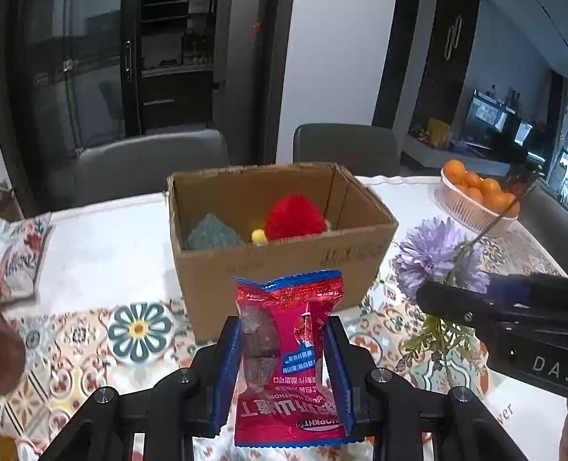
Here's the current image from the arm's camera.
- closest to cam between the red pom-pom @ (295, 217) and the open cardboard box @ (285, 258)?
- the open cardboard box
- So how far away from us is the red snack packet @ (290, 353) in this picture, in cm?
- ~9.4 cm
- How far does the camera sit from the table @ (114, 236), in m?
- ~0.438 m
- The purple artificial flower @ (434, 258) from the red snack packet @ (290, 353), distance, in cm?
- ~9.9 cm
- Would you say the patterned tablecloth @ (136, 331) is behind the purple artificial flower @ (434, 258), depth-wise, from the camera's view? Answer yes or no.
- yes
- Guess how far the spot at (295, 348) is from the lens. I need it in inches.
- ~3.7 in
